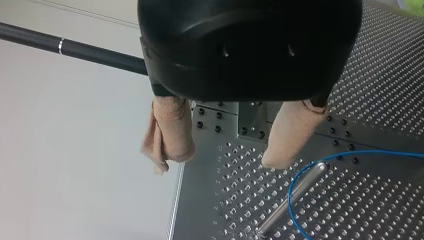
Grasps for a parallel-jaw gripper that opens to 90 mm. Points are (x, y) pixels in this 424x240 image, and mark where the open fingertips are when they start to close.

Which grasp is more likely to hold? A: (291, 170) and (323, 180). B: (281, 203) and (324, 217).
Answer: A

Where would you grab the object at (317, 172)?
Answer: [[286, 180], [328, 196]]

